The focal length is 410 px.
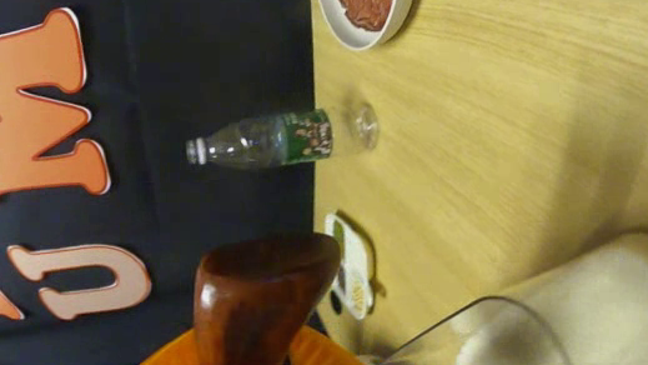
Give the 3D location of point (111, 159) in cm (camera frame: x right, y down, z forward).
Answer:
(-38.7, -4.2, 66.0)

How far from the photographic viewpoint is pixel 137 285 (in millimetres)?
846

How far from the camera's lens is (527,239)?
0.273m

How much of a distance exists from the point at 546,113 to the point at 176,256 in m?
0.802

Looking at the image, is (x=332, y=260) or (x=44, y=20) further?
(x=44, y=20)

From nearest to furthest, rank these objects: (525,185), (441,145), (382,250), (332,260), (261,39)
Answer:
(332,260) < (525,185) < (441,145) < (382,250) < (261,39)

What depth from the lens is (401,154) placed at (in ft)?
1.470

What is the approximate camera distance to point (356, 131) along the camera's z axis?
46.8 centimetres

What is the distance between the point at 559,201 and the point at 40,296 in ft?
3.417

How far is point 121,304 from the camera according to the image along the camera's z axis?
2.825ft

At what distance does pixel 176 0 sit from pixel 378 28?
369 millimetres

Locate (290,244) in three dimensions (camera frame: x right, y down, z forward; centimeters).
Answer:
(-0.8, 1.7, 9.7)

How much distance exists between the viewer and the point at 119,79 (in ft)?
1.924

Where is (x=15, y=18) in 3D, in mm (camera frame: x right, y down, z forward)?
(-496, -300, 457)

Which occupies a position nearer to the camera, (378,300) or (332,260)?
(332,260)

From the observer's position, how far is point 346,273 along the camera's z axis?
0.662m

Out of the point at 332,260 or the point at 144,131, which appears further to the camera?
the point at 144,131

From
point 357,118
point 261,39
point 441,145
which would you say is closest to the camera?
point 441,145

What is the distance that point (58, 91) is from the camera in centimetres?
55.4

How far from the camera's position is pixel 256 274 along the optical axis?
8.6 cm

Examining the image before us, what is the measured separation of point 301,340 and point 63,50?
650 mm

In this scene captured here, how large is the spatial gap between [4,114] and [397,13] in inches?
26.26

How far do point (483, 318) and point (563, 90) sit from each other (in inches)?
8.78
